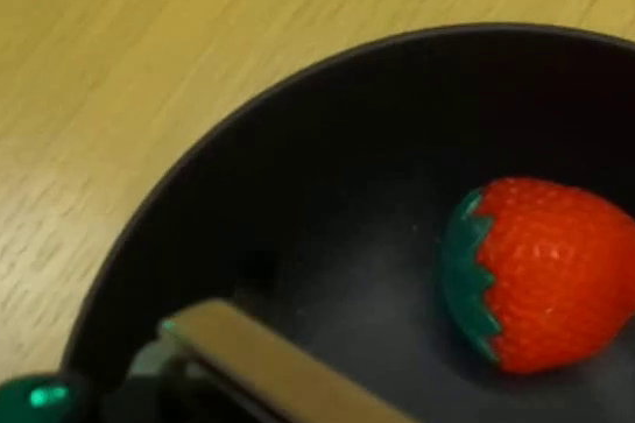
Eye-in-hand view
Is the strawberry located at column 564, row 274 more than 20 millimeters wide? yes
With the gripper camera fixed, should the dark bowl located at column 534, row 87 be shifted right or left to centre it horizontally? left
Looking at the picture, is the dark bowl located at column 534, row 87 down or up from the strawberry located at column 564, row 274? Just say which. up
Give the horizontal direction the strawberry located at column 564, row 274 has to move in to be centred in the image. left
